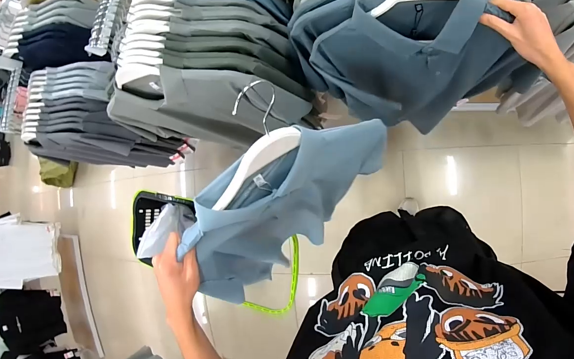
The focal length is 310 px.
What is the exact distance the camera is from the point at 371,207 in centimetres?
139.7

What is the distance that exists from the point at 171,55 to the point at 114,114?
273mm

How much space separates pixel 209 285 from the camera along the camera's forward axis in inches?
19.89

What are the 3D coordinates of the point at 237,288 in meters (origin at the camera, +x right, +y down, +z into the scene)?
(-0.110, 0.227, 0.611)

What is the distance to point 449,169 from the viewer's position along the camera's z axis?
1.289 meters

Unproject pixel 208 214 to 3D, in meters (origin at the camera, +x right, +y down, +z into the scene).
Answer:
(-0.107, 0.046, 0.397)

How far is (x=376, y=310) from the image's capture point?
329mm

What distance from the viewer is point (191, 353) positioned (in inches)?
16.17

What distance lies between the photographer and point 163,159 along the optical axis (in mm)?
1244

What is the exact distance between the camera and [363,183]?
1.513 meters

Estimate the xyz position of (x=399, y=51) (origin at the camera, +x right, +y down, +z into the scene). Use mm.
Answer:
(175, -211, 440)

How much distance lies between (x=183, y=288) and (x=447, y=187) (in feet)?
4.129

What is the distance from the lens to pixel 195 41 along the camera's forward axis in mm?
519

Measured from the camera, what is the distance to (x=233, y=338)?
5.259 feet

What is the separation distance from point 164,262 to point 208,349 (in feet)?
0.550
